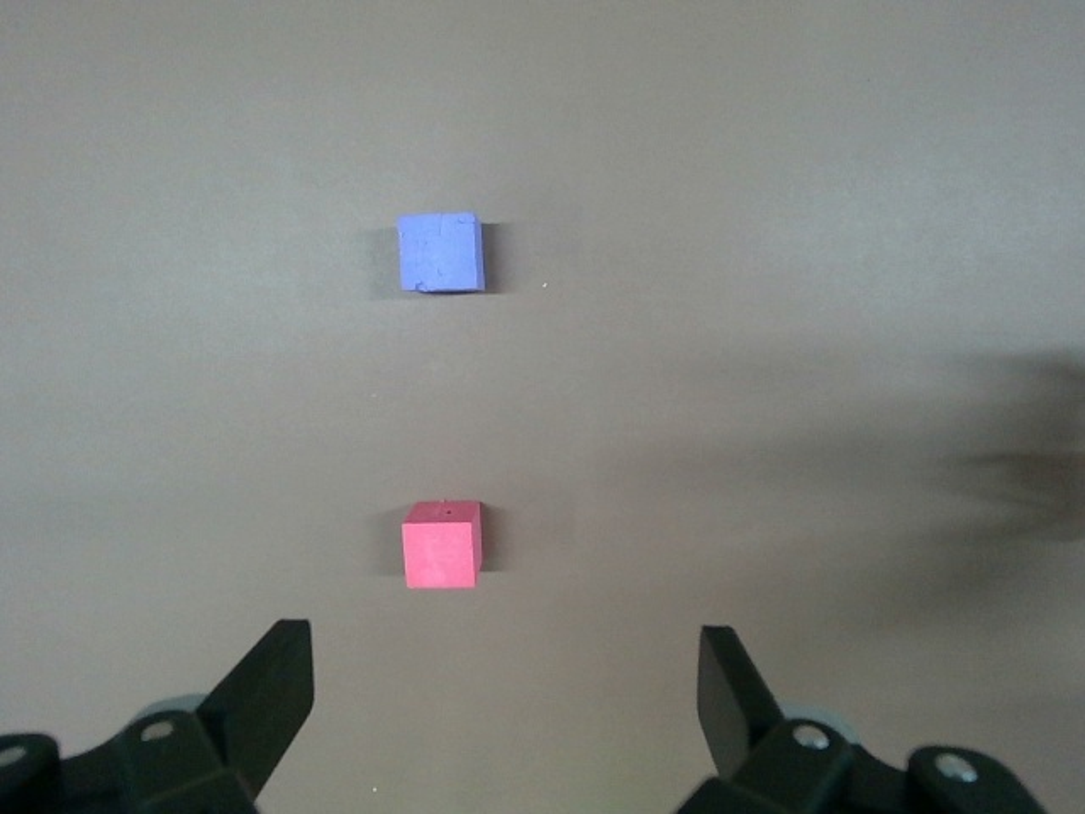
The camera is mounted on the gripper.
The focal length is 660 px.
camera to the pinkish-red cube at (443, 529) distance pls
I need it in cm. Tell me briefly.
From the viewpoint of this photo, the pinkish-red cube at (443, 529) is 55.8cm away.

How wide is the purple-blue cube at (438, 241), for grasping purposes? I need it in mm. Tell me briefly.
A grasp on the purple-blue cube at (438, 241) requires a jaw opening of about 65mm.

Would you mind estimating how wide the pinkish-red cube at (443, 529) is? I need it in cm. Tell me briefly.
Width-wise, the pinkish-red cube at (443, 529) comes in at 6.5cm.

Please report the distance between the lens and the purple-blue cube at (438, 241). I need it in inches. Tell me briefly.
The camera is separated from the purple-blue cube at (438, 241) by 20.5in.

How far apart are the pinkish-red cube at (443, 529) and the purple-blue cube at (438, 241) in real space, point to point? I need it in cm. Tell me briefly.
The distance separating the pinkish-red cube at (443, 529) and the purple-blue cube at (438, 241) is roughly 23.8cm.

